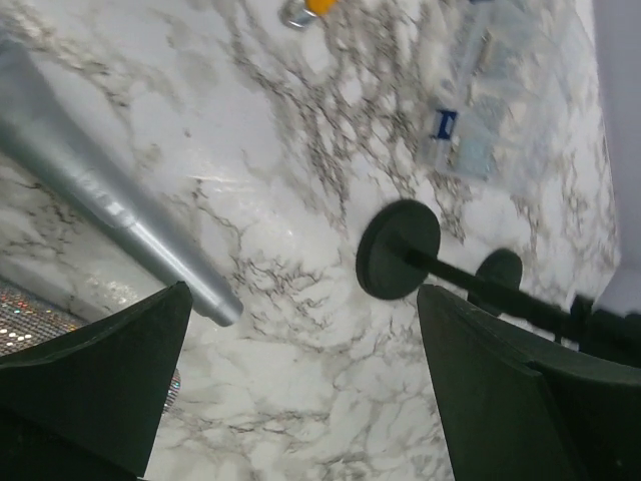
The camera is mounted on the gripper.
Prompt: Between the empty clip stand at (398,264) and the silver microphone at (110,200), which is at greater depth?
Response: The empty clip stand

